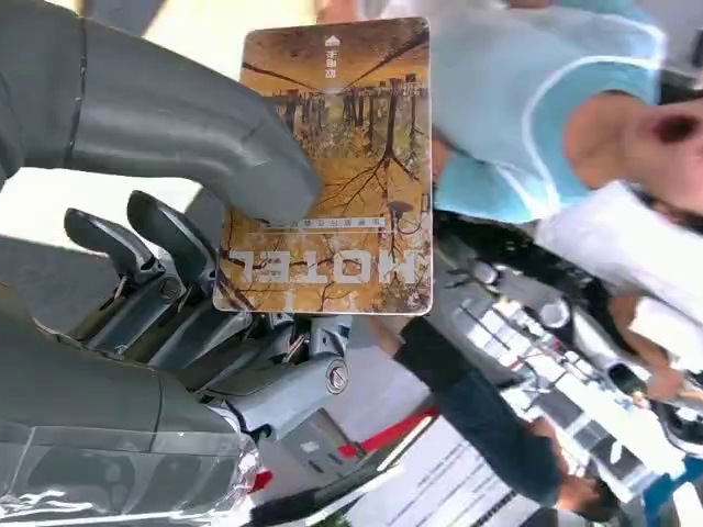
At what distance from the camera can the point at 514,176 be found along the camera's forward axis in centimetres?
86.7

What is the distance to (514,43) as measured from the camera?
2.667ft

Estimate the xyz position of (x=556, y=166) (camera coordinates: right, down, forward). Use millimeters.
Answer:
(341, -163, 830)

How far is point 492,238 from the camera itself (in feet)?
6.936

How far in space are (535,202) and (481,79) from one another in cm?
23.4

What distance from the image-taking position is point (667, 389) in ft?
6.023

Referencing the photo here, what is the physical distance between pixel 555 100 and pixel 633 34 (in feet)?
0.431

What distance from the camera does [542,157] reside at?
0.833 meters

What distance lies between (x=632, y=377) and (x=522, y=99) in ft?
4.883

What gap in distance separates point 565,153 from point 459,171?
17.6 centimetres

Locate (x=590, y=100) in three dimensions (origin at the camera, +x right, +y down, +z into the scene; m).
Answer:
(0.372, -0.256, 0.778)

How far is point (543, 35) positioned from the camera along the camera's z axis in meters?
0.796

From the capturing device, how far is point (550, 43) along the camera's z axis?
0.790 m

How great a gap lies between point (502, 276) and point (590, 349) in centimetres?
42.0

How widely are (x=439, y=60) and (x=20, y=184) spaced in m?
0.716

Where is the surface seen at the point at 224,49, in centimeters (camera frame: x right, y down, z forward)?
(-13.5, -22.7, 49.3)

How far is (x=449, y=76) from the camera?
0.870 metres

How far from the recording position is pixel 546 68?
2.594ft
